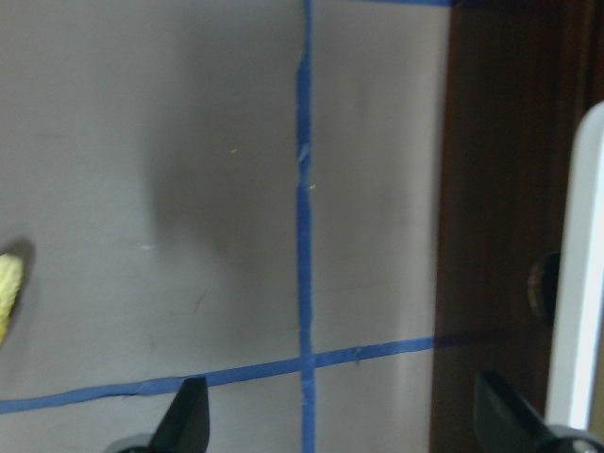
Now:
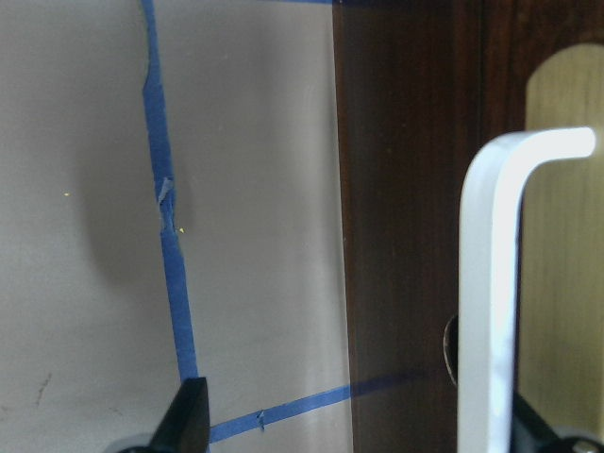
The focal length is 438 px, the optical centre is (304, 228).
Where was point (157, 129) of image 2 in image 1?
[303, 105]
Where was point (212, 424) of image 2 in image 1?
[319, 351]
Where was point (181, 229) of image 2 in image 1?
[313, 186]
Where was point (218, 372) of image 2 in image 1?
[327, 308]
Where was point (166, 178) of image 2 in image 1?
[306, 144]
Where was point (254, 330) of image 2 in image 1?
[360, 278]
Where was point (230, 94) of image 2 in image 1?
[361, 80]
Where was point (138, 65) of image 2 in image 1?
[294, 53]
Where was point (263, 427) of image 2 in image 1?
[358, 361]
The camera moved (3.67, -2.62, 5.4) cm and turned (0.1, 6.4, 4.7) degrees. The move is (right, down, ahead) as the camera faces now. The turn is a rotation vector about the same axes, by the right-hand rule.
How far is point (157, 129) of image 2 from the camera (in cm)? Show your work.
Same point in image 1: (303, 105)
Lens distortion: small
With the camera's turn undone = (303, 105) rotated by (-0.1, -6.4, -4.7) degrees = (244, 107)
Parallax in x = 244 − 157 = 87 px
Pixels from centre = 244 − 304 = -60 px
Depth = (focal length × move right − pixels from centre × move ahead) / parallax = (438 × 3.67 − (-60) × 5.4) / 87 = (1607.46 − (-324)) / 87 = 1931.46 / 87 = 22.2 cm
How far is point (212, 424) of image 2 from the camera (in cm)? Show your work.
Same point in image 1: (319, 351)
Lens distortion: small
With the camera's turn undone = (319, 351) rotated by (-0.1, -6.4, -4.7) degrees = (280, 352)
Parallax in y = 352 − 424 = -72 px
Pixels from centre = 352 − 228 = 124 px
Depth = (focal length × move down − pixels from centre × move ahead) / parallax = (438 × (-2.62) − 124 × 5.4) / (-72) = (-1147.56 − 669.6) / (-72) = -1817.16 / (-72) = 25.2 cm
